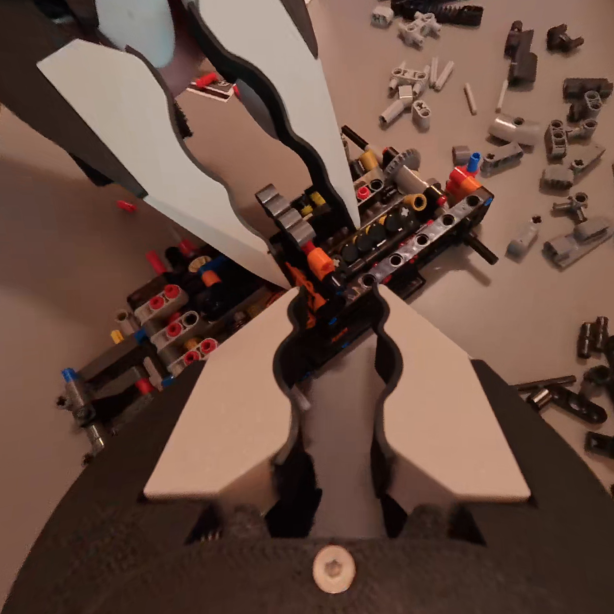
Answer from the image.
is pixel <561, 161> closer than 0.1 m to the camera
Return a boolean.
False
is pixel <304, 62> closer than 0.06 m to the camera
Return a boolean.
False
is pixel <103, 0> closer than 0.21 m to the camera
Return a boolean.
True
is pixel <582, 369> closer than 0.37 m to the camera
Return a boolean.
True
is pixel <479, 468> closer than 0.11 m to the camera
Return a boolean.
True
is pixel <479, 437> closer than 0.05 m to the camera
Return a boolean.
False
